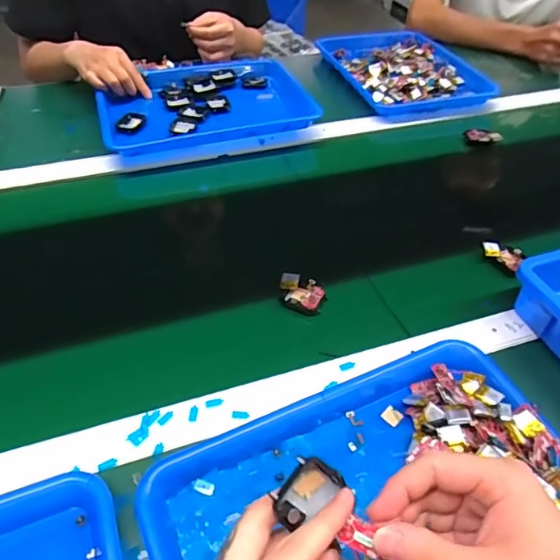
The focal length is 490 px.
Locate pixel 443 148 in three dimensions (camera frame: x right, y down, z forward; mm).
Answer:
(273, -219, 817)

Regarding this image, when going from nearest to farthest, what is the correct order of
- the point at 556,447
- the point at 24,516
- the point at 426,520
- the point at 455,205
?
the point at 426,520 < the point at 24,516 < the point at 556,447 < the point at 455,205

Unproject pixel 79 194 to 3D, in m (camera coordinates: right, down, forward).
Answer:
(-0.291, -0.125, 0.710)

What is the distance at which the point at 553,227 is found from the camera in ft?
4.860

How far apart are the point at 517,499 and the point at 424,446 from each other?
0.160 metres

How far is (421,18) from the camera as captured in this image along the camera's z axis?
1.039 metres

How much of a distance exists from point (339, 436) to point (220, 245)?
775mm

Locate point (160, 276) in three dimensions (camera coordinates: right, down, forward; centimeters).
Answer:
(-27.6, -0.8, 112.5)

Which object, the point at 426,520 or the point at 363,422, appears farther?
the point at 363,422

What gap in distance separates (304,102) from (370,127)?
0.397ft

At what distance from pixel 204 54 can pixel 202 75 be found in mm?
41

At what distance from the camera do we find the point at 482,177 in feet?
4.259

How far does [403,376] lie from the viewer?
1.509 feet

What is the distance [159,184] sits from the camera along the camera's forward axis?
73.0 cm

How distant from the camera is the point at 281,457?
410 millimetres

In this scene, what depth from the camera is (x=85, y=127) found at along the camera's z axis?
761mm

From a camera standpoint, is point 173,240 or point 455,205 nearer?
point 173,240

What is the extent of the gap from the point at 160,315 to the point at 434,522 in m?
0.939

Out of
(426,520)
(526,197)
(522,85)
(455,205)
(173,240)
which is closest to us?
(426,520)

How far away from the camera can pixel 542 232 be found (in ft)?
4.946

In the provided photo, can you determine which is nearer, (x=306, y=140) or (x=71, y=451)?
(x=71, y=451)

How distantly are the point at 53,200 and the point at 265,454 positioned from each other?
0.504m

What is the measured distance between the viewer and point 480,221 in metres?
1.381
